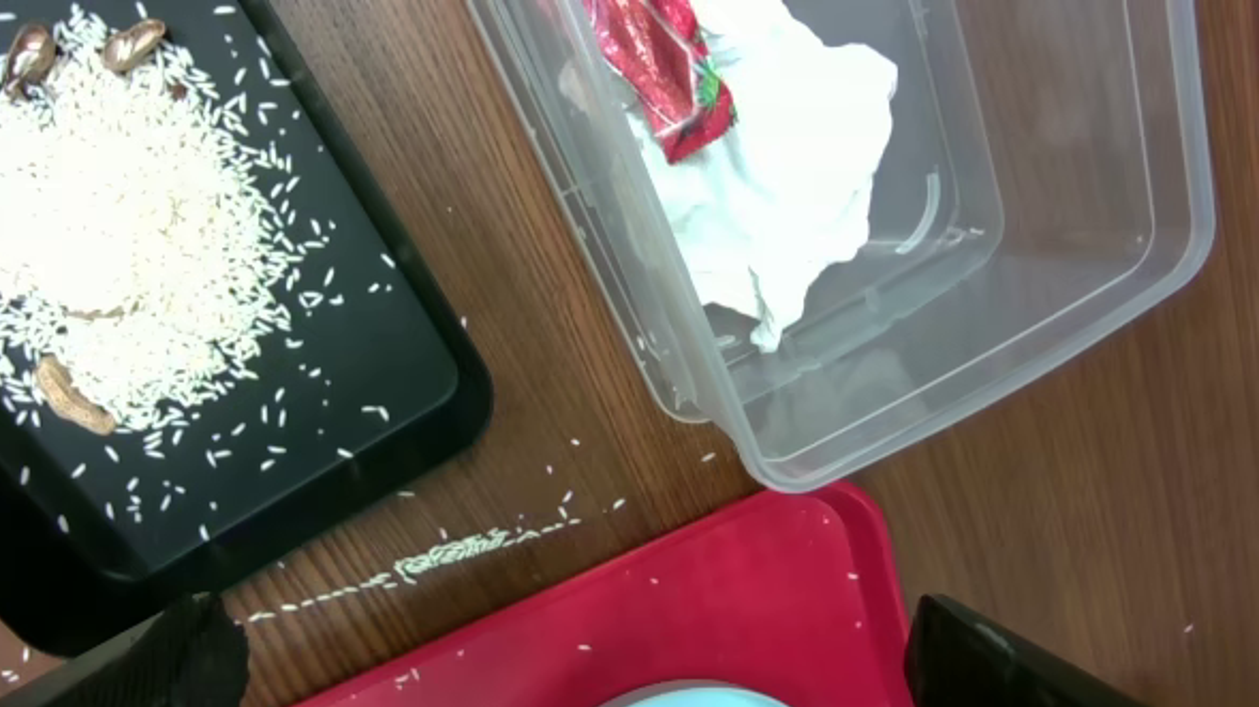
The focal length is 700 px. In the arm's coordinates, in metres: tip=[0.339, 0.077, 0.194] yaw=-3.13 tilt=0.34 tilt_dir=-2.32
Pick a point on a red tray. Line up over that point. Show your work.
Red tray: pixel (753, 605)
Going straight down, the gripper lands at: (456, 365)
Error right in the picture ≈ 0.147 m
Error up in the picture ≈ -0.130 m
Picture right, in the arm's axes = (cos(yaw), sin(yaw)) = (cos(-3.13), sin(-3.13)) = (-1.000, -0.012)
Picture up, in the arm's axes = (-sin(yaw), cos(yaw)) = (0.012, -1.000)
Move = error right × picture right + error up × picture up = 0.147 × (-1.000, -0.012) + (-0.130) × (0.012, -1.000) = (-0.149, 0.128) m
Target = tip + move = (0.339, 0.077) + (-0.149, 0.128) = (0.190, 0.205) m
Length of the move = √((-0.149)² + 0.128²) = 0.196 m
Lined up before moving (within 0.02 m)? 0.196 ≥ 0.02, so no
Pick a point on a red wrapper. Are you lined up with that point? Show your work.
Red wrapper: pixel (648, 33)
Going straight down, the gripper lands at: (456, 365)
Error right in the picture ≈ 0.066 m
Error up in the picture ≈ 0.123 m
Picture right, in the arm's axes = (cos(yaw), sin(yaw)) = (cos(-3.13), sin(-3.13)) = (-1.000, -0.012)
Picture up, in the arm's axes = (-sin(yaw), cos(yaw)) = (0.012, -1.000)
Move = error right × picture right + error up × picture up = 0.066 × (-1.000, -0.012) + 0.123 × (0.012, -1.000) = (-0.065, -0.124) m
Target = tip + move = (0.339, 0.077) + (-0.065, -0.124) = (0.274, -0.047) m
Length of the move = √((-0.065)² + (-0.124)²) = 0.140 m
Lined up (within 0.02 m)? 0.140 ≥ 0.02, so no
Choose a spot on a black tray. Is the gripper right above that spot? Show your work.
Black tray: pixel (78, 584)
Going straight down, the gripper lands at: (456, 365)
Error right in the picture ≈ -0.149 m
Error up in the picture ≈ -0.081 m
Picture right, in the arm's axes = (cos(yaw), sin(yaw)) = (cos(-3.13), sin(-3.13)) = (-1.000, -0.012)
Picture up, in the arm's axes = (-sin(yaw), cos(yaw)) = (0.012, -1.000)
Move = error right × picture right + error up × picture up = -0.149 × (-1.000, -0.012) + (-0.081) × (0.012, -1.000) = (0.148, 0.083) m
Target = tip + move = (0.339, 0.077) + (0.148, 0.083) = (0.487, 0.160) m
Length of the move = √(0.148² + 0.083²) = 0.170 m
Lined up (within 0.02 m)? 0.170 ≥ 0.02, so no
